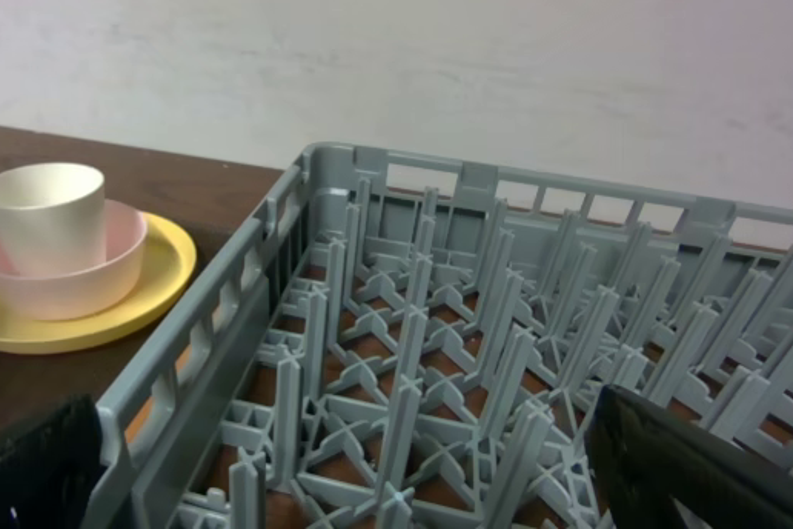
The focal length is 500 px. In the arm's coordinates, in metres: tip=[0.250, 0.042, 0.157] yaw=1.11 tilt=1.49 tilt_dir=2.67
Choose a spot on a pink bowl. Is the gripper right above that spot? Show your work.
Pink bowl: pixel (71, 296)
Where the gripper would land: below the image
Offset right in the image ~ -0.171 m
Offset up in the image ~ 0.209 m
Image right, in the arm's axes = (cos(yaw), sin(yaw)) = (cos(1.11), sin(1.11)) = (0.445, 0.896)
Image up, in the arm's axes = (-sin(yaw), cos(yaw)) = (-0.896, 0.445)
Move = offset right * image right + offset up * image up = -0.171 * (0.445, 0.896) + 0.209 * (-0.896, 0.445) = (-0.263, -0.060) m
Target = tip + move = (0.250, 0.042) + (-0.263, -0.060) = (-0.013, -0.018) m
Length of the move = sqrt((-0.263)**2 + (-0.060)**2) = 0.270 m
Lined up (within 0.02 m)? 0.270 >= 0.02, so no
